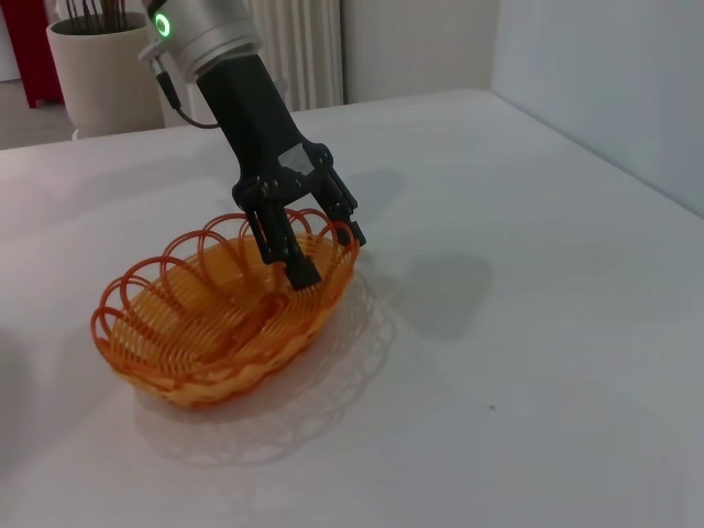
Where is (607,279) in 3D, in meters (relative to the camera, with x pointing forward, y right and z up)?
(0.452, 0.167, -0.010)

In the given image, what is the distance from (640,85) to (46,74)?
2.326 meters

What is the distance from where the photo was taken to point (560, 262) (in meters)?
0.472

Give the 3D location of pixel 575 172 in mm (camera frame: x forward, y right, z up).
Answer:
(603, 195, 84)

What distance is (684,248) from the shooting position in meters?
0.486

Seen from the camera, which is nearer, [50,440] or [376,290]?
[50,440]

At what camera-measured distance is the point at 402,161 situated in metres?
0.631

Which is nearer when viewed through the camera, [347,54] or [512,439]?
[512,439]

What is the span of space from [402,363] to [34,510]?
196 millimetres

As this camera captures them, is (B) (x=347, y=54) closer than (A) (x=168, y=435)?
No

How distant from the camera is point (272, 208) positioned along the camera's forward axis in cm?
36.8

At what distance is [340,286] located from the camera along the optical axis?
0.390 meters

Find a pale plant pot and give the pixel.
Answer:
[105, 66]

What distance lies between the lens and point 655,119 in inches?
22.08

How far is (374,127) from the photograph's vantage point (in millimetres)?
711

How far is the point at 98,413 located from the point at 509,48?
1.961ft

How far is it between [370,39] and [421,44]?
0.315 meters

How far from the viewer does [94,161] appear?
2.116 feet
